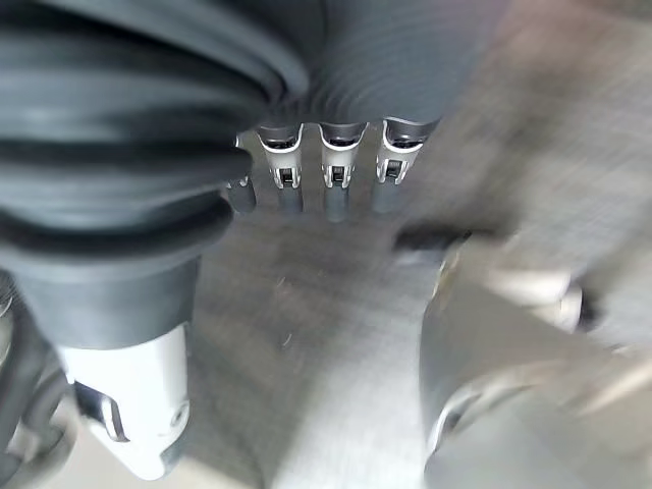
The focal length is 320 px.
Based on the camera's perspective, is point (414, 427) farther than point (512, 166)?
Yes

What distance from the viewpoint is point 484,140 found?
513 millimetres

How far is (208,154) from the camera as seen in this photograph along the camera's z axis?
0.056 metres

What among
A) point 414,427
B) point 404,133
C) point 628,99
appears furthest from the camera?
point 414,427

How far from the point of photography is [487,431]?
0.173m

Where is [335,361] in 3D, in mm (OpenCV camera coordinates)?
(56, 216, 694)

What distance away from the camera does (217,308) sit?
2.473 feet

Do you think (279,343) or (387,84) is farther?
(279,343)

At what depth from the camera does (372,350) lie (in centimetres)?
65.9

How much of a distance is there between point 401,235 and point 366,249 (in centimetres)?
6.9

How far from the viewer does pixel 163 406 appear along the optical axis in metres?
0.079

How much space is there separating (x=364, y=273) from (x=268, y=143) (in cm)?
50.9

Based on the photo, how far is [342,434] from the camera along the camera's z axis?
74.3 cm

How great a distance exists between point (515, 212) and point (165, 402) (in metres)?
0.593

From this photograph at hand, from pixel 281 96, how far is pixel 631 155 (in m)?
0.633

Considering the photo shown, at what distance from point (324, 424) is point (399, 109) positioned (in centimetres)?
78.0

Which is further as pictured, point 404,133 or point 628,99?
point 628,99

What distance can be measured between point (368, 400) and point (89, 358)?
0.709 meters

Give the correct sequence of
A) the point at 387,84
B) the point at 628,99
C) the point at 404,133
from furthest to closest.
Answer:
the point at 628,99 > the point at 404,133 > the point at 387,84

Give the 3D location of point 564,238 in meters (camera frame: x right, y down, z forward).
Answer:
(0.410, -0.036, 0.516)

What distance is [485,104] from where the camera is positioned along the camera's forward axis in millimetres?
501

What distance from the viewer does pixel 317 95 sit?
0.261 feet

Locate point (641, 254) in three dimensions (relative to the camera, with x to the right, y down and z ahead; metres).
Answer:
(0.514, -0.012, 0.492)
